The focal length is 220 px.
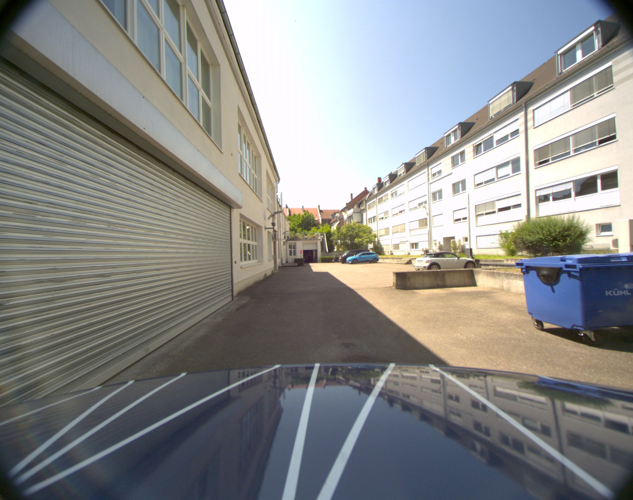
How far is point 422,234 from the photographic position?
3068 centimetres

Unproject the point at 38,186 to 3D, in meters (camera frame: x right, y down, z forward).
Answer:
(-2.68, -0.63, 2.14)

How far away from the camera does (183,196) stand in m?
4.79

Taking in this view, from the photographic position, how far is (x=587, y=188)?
709 inches

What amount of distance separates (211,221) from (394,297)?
6.17m

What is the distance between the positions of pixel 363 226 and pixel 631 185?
3371 centimetres

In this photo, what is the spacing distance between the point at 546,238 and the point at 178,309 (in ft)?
56.5

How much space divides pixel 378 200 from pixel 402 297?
1540 inches

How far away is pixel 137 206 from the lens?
3.42m

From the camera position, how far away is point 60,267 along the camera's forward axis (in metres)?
2.31

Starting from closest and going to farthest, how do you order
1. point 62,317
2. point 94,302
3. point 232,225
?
1. point 62,317
2. point 94,302
3. point 232,225

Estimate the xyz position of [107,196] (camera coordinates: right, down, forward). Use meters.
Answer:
(-2.75, -0.73, 2.90)

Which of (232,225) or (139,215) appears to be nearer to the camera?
(139,215)

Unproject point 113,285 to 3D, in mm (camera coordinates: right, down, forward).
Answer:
(-2690, 437, 2922)

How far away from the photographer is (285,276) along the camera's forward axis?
50.4 ft

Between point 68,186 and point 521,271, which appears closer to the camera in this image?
point 68,186

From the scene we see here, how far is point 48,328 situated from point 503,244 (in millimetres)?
22785

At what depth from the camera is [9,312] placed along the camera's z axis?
1.89 metres

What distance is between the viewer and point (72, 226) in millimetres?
2411

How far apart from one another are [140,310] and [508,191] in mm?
25293

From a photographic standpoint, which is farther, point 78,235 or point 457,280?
point 457,280

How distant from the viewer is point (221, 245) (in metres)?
6.82

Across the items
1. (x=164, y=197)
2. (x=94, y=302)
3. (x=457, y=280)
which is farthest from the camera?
(x=457, y=280)
